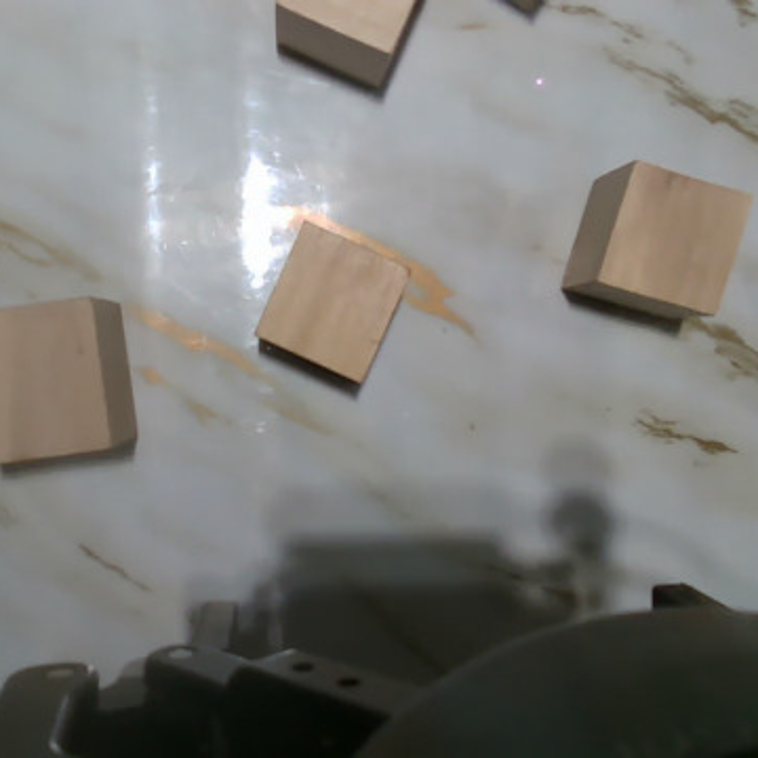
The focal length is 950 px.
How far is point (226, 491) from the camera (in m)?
0.430
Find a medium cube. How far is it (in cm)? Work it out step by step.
Location: (664, 220)
Opposite edges: (581, 219), (731, 264)
Size in the image = √((731 − 581)² + (264 − 219)²) = 157 px
Physical size ≈ 6.3 cm
Depth = focal length × physical size / size in the image = 950 × 6.3 / 157 = 38.1 cm
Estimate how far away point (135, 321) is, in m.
0.428
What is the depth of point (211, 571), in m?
0.430
